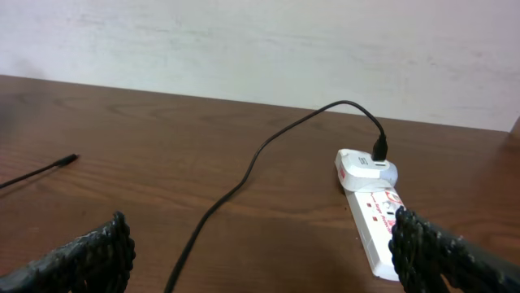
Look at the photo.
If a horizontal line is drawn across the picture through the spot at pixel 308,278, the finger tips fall above it.
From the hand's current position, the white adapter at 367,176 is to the right.
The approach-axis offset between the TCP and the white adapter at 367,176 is 20.8 cm.
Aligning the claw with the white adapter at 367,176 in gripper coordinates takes 13.4 cm to the right and 9.8 cm down.
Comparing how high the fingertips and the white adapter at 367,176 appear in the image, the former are lower.
